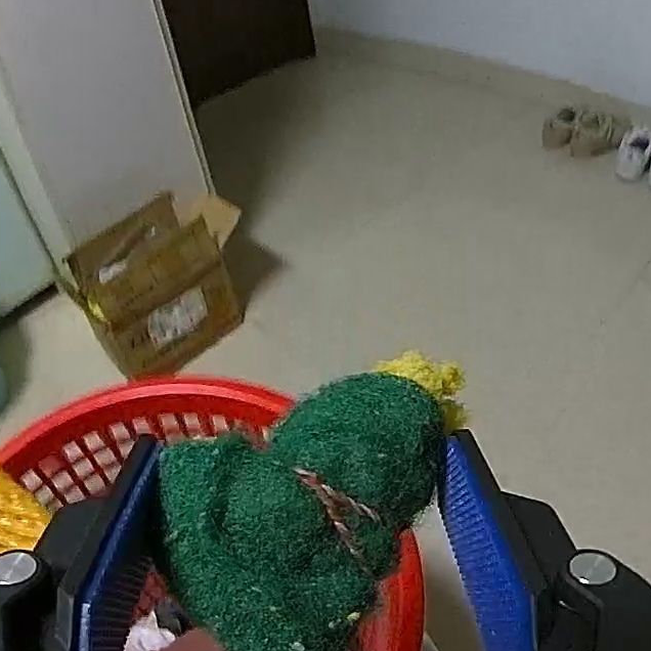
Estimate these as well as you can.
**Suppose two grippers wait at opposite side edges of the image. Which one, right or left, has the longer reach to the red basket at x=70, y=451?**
right

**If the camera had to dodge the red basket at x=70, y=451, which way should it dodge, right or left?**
right

